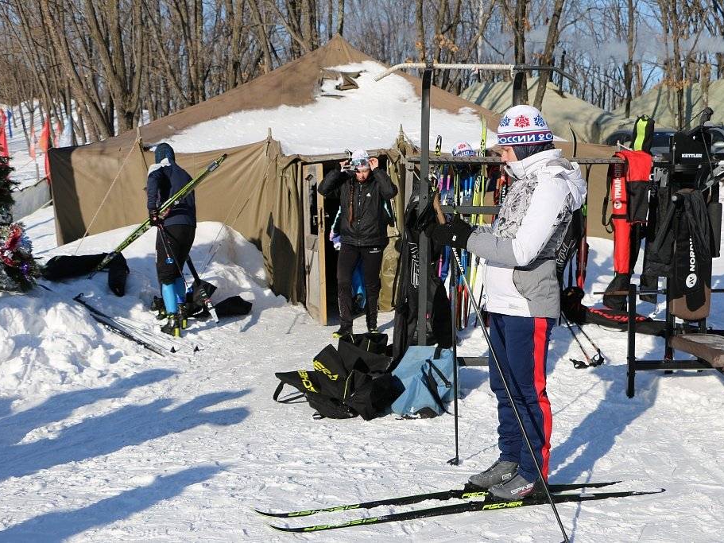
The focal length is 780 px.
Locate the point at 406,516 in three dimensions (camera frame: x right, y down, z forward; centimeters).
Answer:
(20, 112, 359)

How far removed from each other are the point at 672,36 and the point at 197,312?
70.7ft

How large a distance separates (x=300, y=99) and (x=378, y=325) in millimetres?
5941

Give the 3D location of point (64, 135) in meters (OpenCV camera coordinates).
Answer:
(-15.18, -6.95, 40.40)

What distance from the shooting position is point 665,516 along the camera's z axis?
3.59 m

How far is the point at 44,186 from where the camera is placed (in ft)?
66.9

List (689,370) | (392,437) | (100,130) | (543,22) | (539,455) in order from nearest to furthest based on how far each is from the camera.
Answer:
(539,455) < (392,437) < (689,370) < (100,130) < (543,22)

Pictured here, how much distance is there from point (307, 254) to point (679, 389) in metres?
4.97

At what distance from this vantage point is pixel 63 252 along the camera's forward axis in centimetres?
1047

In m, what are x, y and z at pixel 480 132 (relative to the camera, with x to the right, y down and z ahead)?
(1.80, -2.11, 11.90)

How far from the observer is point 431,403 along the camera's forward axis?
5253 mm

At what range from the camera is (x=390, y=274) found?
952 centimetres

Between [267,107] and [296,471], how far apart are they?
994 cm

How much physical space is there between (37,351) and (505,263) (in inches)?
178

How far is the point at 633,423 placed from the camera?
515 centimetres

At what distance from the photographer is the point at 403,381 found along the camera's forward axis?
541 cm

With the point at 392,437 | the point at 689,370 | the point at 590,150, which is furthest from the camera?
the point at 590,150

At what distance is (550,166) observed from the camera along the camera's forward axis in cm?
346

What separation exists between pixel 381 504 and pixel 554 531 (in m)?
0.81

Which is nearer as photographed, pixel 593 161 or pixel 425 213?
pixel 425 213

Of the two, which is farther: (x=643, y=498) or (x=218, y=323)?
(x=218, y=323)

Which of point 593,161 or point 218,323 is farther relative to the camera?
point 218,323

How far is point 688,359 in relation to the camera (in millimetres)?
6076
